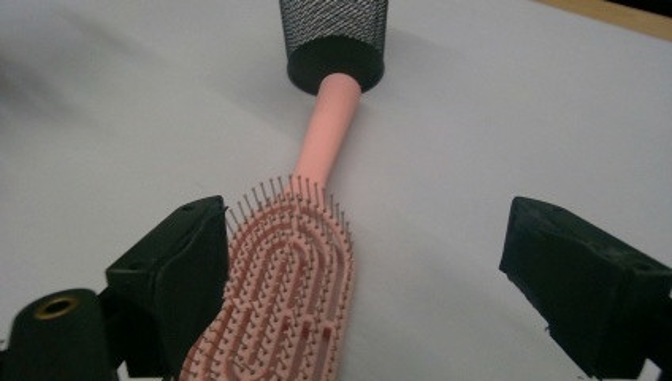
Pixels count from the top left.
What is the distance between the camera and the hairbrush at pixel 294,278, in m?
0.180 m.
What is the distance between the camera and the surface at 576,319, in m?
0.072 m.
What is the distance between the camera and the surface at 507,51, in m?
0.311 m.
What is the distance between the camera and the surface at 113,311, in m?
0.062 m.
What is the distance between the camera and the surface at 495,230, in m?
0.201 m.
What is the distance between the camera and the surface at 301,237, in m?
0.191 m.
